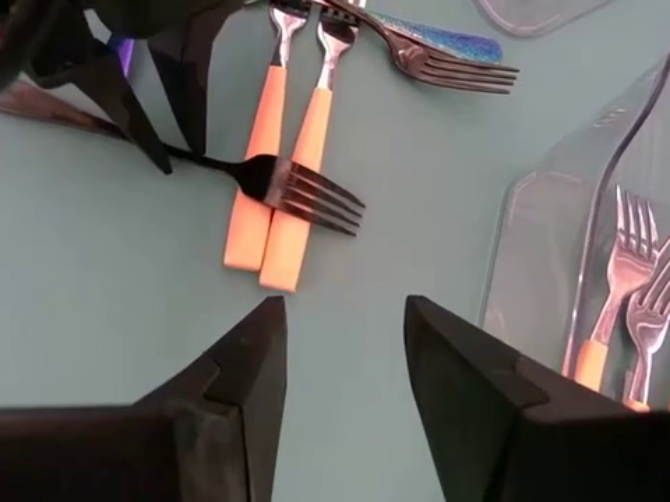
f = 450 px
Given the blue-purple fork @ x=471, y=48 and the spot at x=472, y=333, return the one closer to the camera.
The spot at x=472, y=333

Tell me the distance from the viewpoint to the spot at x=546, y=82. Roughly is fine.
28 cm

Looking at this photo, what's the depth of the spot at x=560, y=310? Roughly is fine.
25 cm

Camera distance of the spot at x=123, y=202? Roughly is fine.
22 cm

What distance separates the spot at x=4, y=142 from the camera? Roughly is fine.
21 cm

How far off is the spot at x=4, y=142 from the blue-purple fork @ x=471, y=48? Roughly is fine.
26 cm

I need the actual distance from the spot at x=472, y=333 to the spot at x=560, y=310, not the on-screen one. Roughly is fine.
19 cm

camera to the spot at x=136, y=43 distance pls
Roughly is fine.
23 cm

